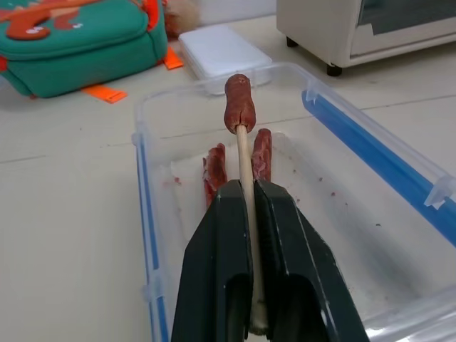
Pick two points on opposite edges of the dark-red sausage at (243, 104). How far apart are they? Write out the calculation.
Actual size ≈ 1.3 cm
Edge pixels: (226, 104), (254, 104)
Size in pixels = 254 − 226 = 28 px
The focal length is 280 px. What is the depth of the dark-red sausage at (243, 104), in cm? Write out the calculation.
Distance from the camera = focal length × actual size / size in pixels = 280 × 1.3 / 28 = 13.0 cm
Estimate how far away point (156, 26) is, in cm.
40.4
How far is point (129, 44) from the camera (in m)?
0.40
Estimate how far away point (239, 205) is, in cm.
7.5
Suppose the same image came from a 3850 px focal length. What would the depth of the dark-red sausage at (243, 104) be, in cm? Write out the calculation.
Distance from the camera = focal length × actual size / size in pixels = 3850 × 1.3 / 28 = 178.8 cm
